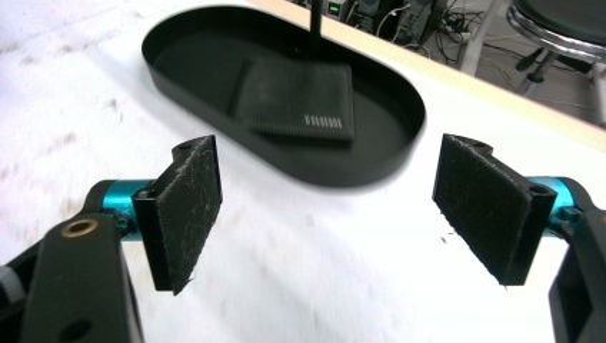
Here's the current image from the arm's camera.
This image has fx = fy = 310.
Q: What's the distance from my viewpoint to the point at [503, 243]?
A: Approximately 82 mm.
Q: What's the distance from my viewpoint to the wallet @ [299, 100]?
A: Approximately 280 mm.
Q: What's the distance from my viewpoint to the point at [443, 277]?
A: Approximately 208 mm.
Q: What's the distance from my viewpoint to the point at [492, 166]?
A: Approximately 86 mm.
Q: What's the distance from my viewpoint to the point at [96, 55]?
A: Approximately 340 mm.
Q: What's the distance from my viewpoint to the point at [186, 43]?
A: Approximately 357 mm.
